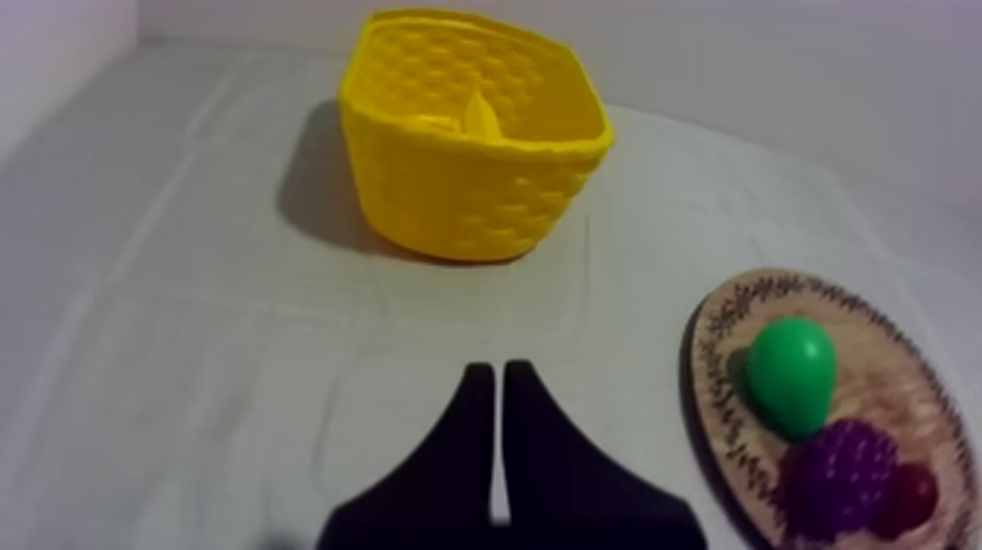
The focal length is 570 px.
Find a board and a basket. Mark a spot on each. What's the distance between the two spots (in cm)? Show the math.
Board: at (716, 382), depth: about 37.8 cm
Basket: at (468, 160), depth: about 34.7 cm
Difference in the image plane: about 22.9 cm
Depth difference = 37.8 - 34.7 = 3.1 cm
Distance = sqrt(difference in the image plane^2 + depth difference^2) = sqrt(22.9^2 + 3.1^2) = 23.1 cm
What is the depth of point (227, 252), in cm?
38.8
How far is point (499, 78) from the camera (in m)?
0.528
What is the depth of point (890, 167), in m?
0.757
